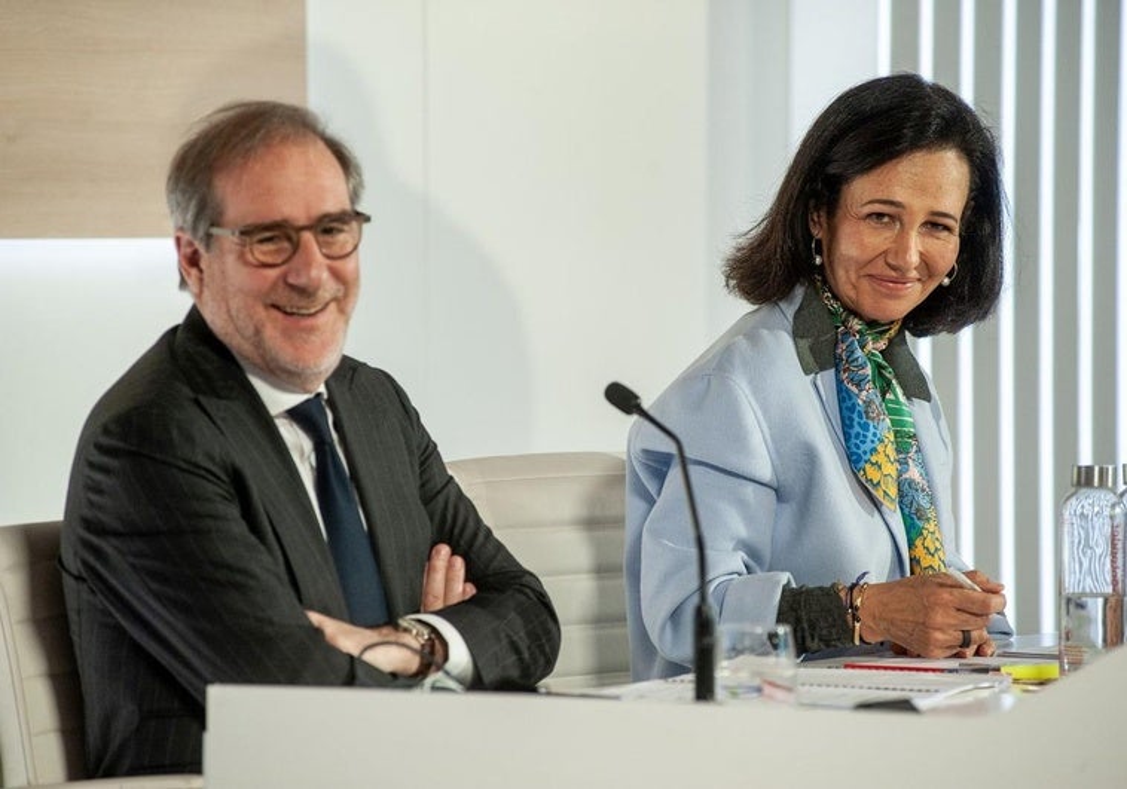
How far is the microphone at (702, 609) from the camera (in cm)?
325.2
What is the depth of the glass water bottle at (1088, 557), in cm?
456.6
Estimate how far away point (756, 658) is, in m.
3.420
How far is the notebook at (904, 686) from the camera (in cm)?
391.4
